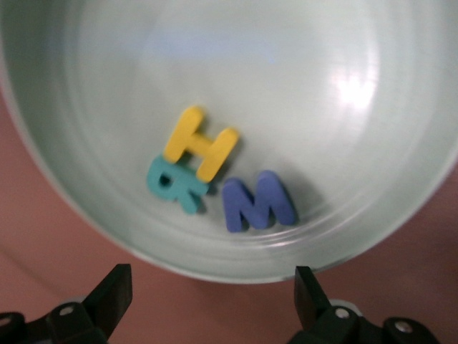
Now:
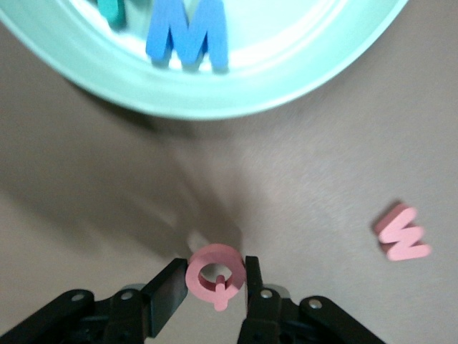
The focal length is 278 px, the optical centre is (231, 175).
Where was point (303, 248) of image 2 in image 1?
out of view
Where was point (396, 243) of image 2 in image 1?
out of view
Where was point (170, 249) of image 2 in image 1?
out of view
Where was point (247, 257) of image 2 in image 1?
on the gripper
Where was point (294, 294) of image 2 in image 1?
out of view
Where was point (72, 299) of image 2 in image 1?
on the gripper
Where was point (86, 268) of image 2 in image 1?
out of view
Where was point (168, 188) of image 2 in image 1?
out of view
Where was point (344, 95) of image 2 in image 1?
out of view
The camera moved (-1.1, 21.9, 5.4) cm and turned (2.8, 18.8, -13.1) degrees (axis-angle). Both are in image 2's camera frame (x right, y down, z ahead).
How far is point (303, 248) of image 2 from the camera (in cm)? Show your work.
Same point in image 1: out of view, so can't triangulate
Estimated depth ≈ 17.1 cm
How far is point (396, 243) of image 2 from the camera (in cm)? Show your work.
Same point in image 1: out of view, so can't triangulate
Estimated depth ≈ 16.5 cm
